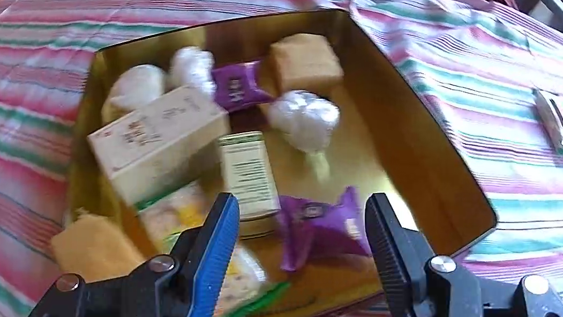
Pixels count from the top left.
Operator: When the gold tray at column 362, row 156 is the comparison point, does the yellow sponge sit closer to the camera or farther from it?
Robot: Closer
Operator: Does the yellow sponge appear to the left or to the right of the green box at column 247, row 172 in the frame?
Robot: Left
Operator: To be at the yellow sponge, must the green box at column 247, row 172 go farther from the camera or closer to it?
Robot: Closer
